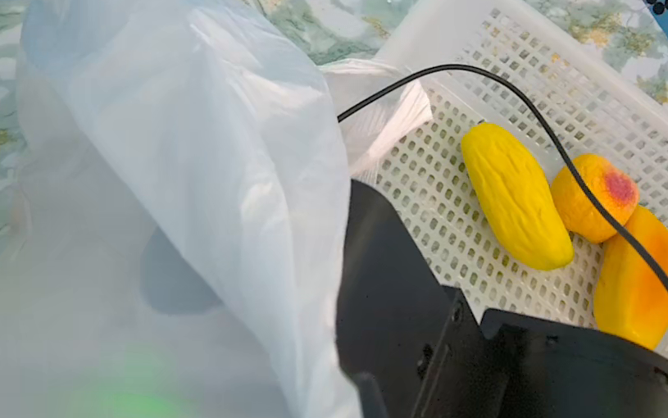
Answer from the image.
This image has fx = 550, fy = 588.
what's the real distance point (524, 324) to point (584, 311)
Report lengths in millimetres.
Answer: 337 mm
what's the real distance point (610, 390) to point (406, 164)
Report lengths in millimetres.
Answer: 327 mm
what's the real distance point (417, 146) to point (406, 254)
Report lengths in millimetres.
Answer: 364 mm
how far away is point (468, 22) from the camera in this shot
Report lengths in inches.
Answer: 18.1 in
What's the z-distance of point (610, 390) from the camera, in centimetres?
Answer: 15.9 cm
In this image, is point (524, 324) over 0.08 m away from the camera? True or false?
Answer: true
